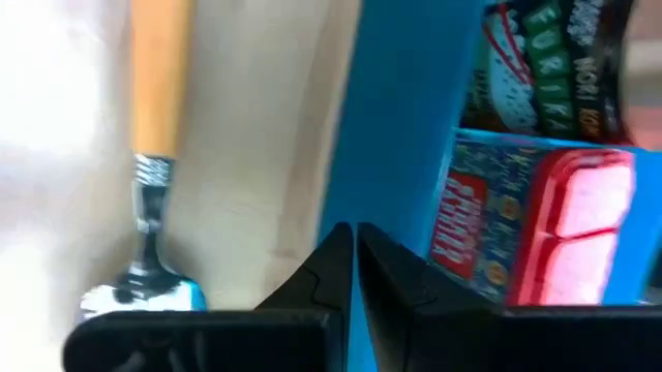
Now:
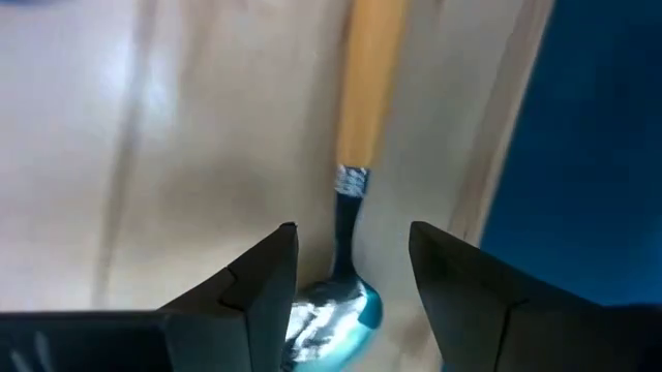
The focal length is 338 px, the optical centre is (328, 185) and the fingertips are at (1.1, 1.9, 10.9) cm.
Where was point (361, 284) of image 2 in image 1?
[174, 274]
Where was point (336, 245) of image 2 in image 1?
[140, 235]
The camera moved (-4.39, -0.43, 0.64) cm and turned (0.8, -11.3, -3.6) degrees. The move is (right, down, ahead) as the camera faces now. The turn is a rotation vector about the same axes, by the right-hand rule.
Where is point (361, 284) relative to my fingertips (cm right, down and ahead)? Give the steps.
Same point in image 1: (174, 274)
Lens distortion: small
With the camera's turn undone = (174, 274) rotated by (-0.8, 11.3, 3.6) degrees = (243, 266)
Parallax in x = 243 − 361 = -118 px
Pixels from centre = 243 − 328 = -85 px
Depth = (focal length × move right − pixels from centre × move ahead) ÷ parallax = (338 × (-4.39) − (-85) × 0.64) ÷ (-118) = (-1483.82 − (-54.4)) ÷ (-118) = -1429.42 ÷ (-118) = 12.1 cm
Right of the camera = (x − centre x) × depth ÷ focal length = (361 − 328) × 12.1 ÷ 338 = 1.2 cm
Down from the camera = (y − centre y) × depth ÷ focal length = (284 − 185) × 12.1 ÷ 338 = 3.5 cm
From the fingertips = (right, down, depth) − fingertips = (1.2, 3.5, 12.1) − (1.1, 1.9, 10.9) = (0.1, 1.6, 1.2) cm
Is that point where the fingertips would close? no
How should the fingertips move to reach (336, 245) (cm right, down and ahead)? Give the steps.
Same point in image 1: (140, 235)
Lens distortion: small
With the camera's turn undone = (140, 235) rotated by (-0.8, 11.3, 3.6) degrees = (217, 227)
Parallax in x = 217 − 336 = -119 px
Pixels from centre = 217 − 328 = -111 px
Depth = (focal length × move right − pixels from centre × move ahead) ÷ parallax = (338 × (-4.39) − (-111) × 0.64) ÷ (-119) = (-1483.82 − (-71.04)) ÷ (-119) = -1412.78 ÷ (-119) = 11.9 cm
Right of the camera = (x − centre x) × depth ÷ focal length = (336 − 328) × 11.9 ÷ 338 = 0.3 cm
Down from the camera = (y − centre y) × depth ÷ focal length = (245 − 185) × 11.9 ÷ 338 = 2.1 cm
From the fingertips = (right, down, depth) − fingertips = (0.3, 2.1, 11.9) − (1.1, 1.9, 10.9) = (-0.8, 0.2, 1.0) cm
Is that point where the fingertips would close? maybe
